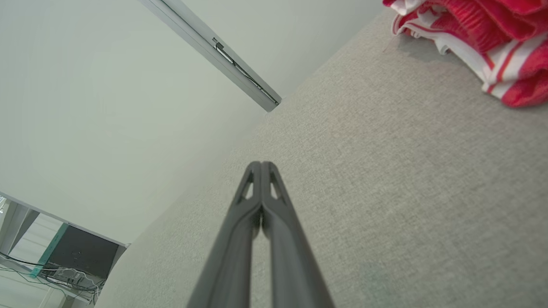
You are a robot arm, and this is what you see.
Question: Tell me how far into the scene pixel (71, 67) sits, measured from the camera.
Answer: ~619 millimetres

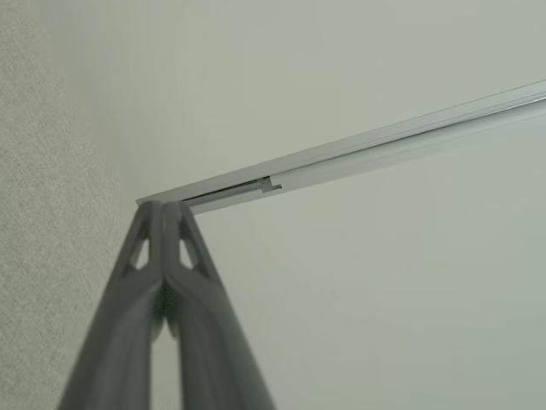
Question: Tell me how far into the scene pixel (439, 409) sits, measured from the camera.
Answer: ~909 millimetres

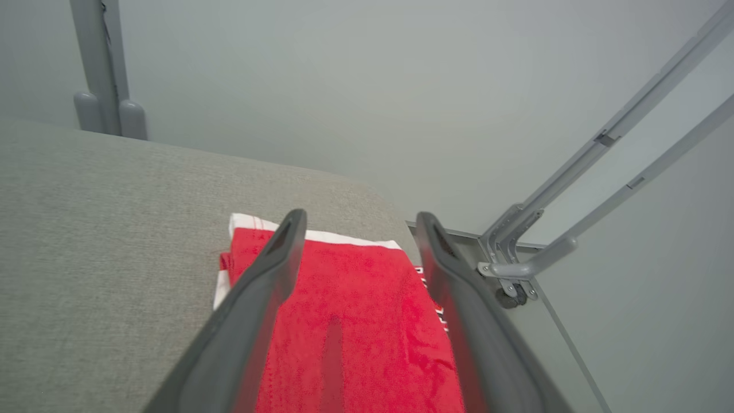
Question: Tell me how far into the scene pixel (664, 22) sits, measured from the camera.
Answer: ~562 millimetres

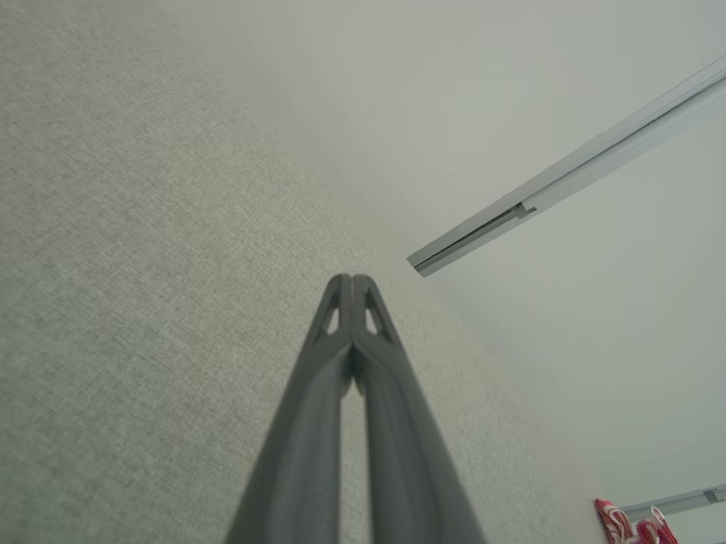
Question: Tell me how far into the scene pixel (553, 288) sits, measured from the camera.
Answer: ~784 millimetres

